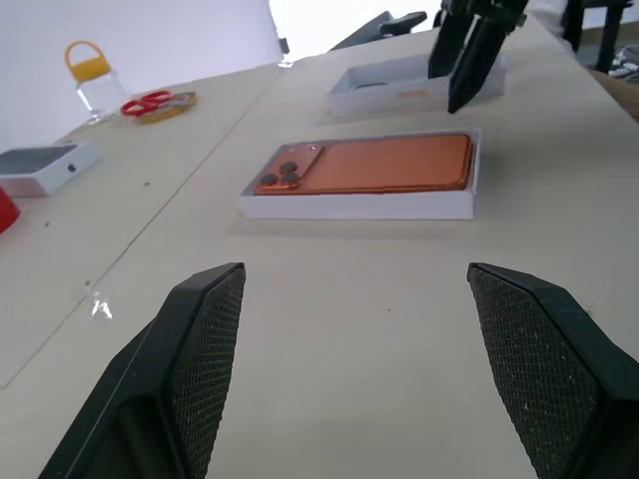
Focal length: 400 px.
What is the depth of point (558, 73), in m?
0.383
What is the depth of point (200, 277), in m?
0.089
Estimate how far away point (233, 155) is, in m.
0.430
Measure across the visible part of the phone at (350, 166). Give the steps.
Actual span ≈ 15.6 cm
Endpoints: (265, 172), (469, 160)
Span in the image = √((469 - 265)² + (172 - 160)²) = 204 px
